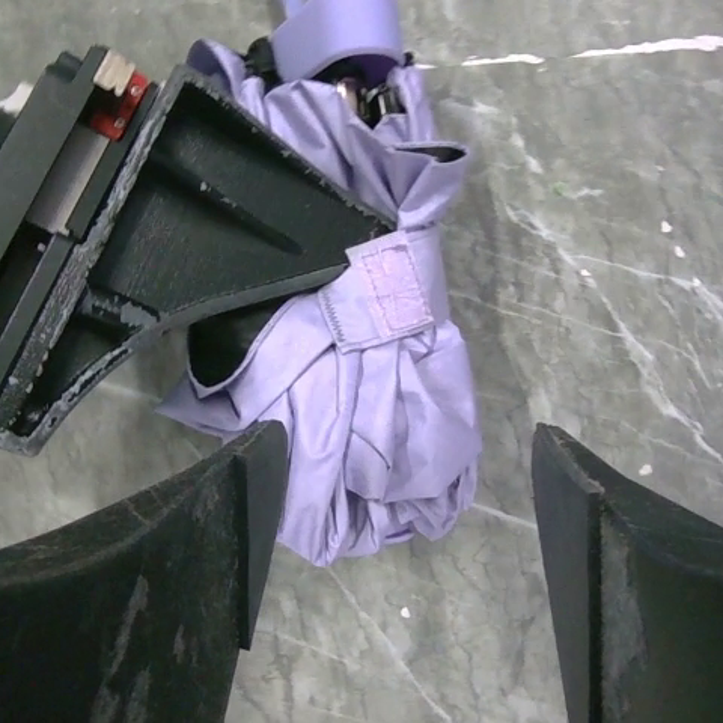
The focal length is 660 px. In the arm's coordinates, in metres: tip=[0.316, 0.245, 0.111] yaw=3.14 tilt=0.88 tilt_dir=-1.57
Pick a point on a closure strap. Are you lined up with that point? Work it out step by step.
Closure strap: at (389, 289)
Spot straight below the gripper: (417, 423)
Gap right in the picture ≈ -0.009 m
Gap up in the picture ≈ 0.040 m
Picture right, in the arm's axes = (cos(yaw), sin(yaw)) = (cos(3.14), sin(3.14)) = (-1.000, 0.002)
Picture up, in the arm's axes = (-sin(yaw), cos(yaw)) = (-0.002, -1.000)
Move = gap right × picture right + gap up × picture up = -0.009 × (-1.000, 0.002) + 0.040 × (-0.002, -1.000) = (0.009, -0.040) m
New position = tip + move = (0.316, 0.245) + (0.009, -0.040) = (0.325, 0.205) m
Length of the move = √(0.009² + (-0.040)²) = 0.041 m
Lined up (within 0.02 m)? 0.041 ≥ 0.02, so no
